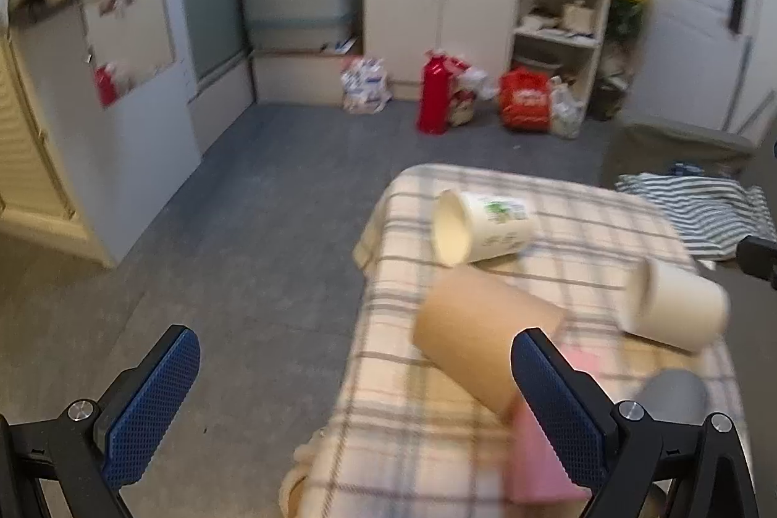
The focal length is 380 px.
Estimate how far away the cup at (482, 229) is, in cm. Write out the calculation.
Physical size ≈ 5.8 cm
Edge pixels: (475, 193), (488, 258)
Size in pixels = √((488 - 475)² + (258 - 193)²) = 66 px
Depth = focal length × physical size / size in pixels = 380 × 5.8 / 66 = 33.4 cm
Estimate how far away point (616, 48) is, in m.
1.583
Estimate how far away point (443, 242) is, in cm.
36.6
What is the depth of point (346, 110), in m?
1.795
